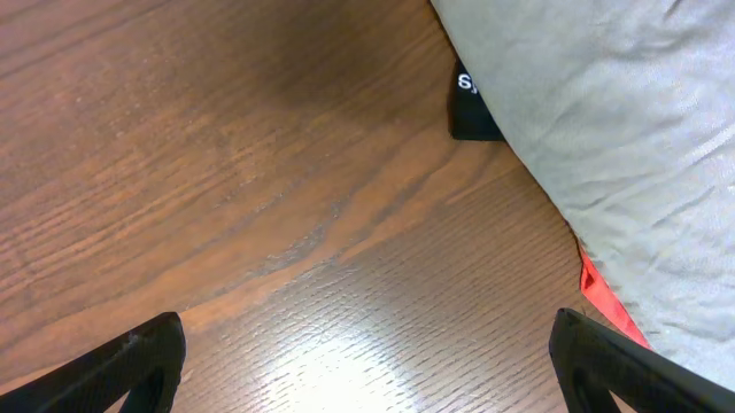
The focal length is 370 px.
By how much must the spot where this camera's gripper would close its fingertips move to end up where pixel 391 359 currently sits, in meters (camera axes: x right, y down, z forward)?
(0.017, 0.062, 0.137)

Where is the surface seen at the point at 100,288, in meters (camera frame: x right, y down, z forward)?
(-0.161, 0.051, 0.226)

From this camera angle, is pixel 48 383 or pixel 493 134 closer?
pixel 48 383

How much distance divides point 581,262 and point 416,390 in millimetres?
133

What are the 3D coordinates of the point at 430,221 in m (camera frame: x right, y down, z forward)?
(0.041, 0.011, 0.232)

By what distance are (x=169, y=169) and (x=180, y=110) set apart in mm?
36

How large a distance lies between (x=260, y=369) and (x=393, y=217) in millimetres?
125

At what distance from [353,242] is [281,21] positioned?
0.143m

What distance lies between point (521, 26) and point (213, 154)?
0.198 m

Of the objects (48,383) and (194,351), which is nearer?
(48,383)

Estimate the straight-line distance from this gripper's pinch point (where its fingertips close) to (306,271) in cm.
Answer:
14.0

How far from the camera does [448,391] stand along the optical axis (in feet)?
0.768

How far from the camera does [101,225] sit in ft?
0.739

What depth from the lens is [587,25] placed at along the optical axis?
208mm

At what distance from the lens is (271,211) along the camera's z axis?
0.750 feet

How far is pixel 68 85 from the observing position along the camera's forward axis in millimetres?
223

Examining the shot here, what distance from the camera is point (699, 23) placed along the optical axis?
0.201 m

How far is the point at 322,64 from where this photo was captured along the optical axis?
228mm

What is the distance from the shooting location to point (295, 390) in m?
0.231

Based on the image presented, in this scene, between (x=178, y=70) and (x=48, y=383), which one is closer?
(x=48, y=383)

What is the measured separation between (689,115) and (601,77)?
0.169 feet

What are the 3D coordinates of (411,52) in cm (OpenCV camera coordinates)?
(2.9, -9.5, 23.0)

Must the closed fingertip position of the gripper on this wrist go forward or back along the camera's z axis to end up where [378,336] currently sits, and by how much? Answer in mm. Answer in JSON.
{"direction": "forward", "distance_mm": 137}

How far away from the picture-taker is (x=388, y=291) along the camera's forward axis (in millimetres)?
232

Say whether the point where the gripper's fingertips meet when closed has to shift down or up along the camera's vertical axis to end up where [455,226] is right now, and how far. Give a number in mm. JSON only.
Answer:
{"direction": "up", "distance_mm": 21}
